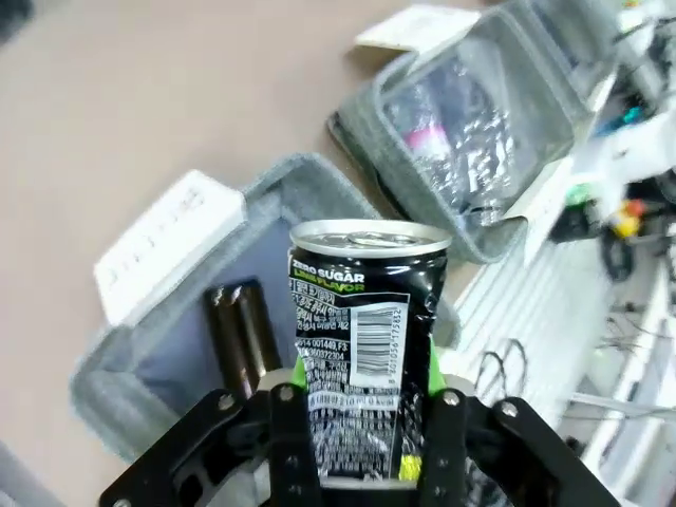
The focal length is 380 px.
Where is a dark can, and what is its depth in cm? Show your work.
Pixel: (364, 277)
Edge pixels: (297, 344), (429, 353)
Apparent size = sqrt((429 - 297)^2 + (353 - 344)^2) = 132 px
Real size ≈ 3.9 cm
Distance = focal length * real size / apparent size = 380 * 3.9 / 132 = 11.2 cm
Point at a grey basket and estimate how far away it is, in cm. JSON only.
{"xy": [144, 374], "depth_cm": 32.2}
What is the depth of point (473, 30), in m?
0.435
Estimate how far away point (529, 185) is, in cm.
43.7
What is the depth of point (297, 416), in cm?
9.9
